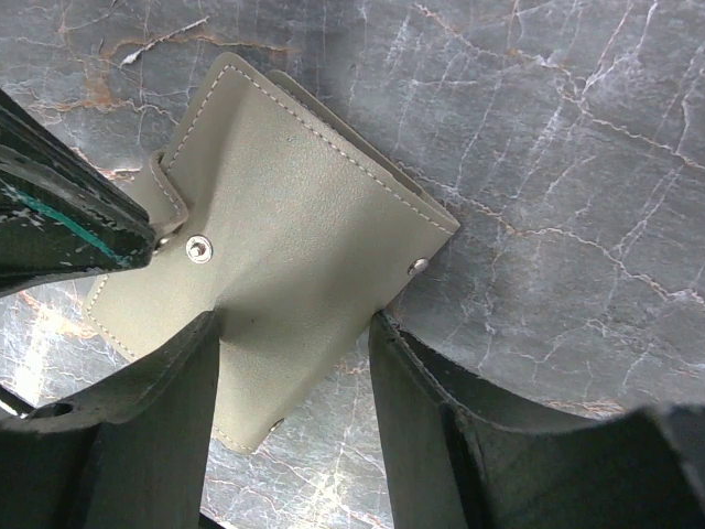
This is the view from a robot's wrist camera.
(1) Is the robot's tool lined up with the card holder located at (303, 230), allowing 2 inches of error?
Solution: Yes.
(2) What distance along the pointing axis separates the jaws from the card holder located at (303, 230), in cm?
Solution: 1.1 centimetres.
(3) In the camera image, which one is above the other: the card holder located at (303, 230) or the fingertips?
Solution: The card holder located at (303, 230).
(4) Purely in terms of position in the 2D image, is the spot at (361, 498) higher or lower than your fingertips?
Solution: Lower.
